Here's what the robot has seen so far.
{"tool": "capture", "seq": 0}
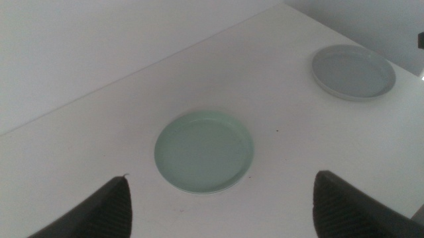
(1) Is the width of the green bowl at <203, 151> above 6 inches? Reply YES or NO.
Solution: YES
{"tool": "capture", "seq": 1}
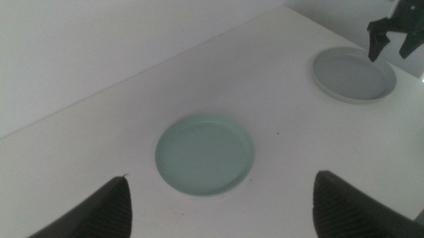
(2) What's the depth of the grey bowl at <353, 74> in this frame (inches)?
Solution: Depth: 27.4 inches.
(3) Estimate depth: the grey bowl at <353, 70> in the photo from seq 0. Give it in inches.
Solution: Looks like 27.5 inches.
